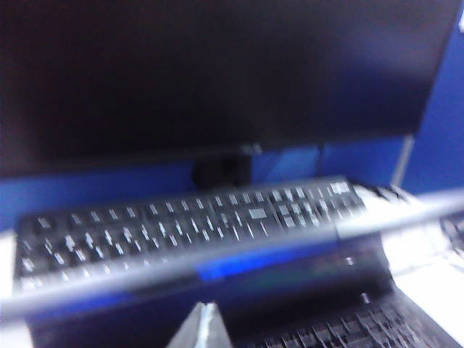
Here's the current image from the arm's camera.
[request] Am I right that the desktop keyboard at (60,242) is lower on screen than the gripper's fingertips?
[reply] No.
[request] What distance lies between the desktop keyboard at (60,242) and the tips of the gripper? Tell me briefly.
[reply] approx 31.0 centimeters
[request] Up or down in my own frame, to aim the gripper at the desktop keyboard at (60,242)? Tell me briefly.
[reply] The gripper should go down.
